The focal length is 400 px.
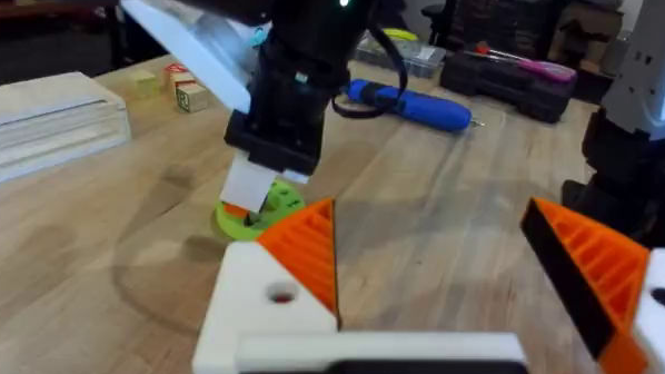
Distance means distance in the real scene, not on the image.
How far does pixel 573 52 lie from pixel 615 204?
1.509 metres

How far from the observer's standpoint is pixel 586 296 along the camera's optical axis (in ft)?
0.472

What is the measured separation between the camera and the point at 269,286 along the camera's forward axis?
134mm

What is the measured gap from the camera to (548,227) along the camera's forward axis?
163 mm

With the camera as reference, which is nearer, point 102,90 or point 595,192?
point 595,192

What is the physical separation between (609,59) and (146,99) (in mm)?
1723

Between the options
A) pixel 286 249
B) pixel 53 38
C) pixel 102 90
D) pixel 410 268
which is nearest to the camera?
pixel 286 249

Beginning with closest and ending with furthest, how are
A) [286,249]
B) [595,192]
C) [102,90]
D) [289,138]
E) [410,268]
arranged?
[286,249], [289,138], [410,268], [595,192], [102,90]

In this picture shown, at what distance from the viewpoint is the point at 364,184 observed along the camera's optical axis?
49.7cm

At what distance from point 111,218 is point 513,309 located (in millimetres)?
388

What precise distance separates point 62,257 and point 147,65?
1.504ft

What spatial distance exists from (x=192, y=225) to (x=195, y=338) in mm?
129

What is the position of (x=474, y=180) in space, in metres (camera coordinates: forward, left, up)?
(0.535, -0.188, 0.008)

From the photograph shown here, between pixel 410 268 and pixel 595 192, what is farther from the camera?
pixel 595 192

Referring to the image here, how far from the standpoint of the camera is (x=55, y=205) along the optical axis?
0.398 m

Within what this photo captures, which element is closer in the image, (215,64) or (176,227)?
(215,64)

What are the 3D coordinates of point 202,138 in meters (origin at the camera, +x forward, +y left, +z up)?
(0.533, 0.170, 0.063)

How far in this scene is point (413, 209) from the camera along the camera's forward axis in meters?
0.468

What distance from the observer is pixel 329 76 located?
0.263 meters

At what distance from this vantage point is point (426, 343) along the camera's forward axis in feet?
0.326

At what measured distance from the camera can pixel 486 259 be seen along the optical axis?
1.361 feet

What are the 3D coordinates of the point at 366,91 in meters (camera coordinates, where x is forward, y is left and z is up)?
(0.666, -0.056, 0.156)

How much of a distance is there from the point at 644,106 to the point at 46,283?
0.519 metres
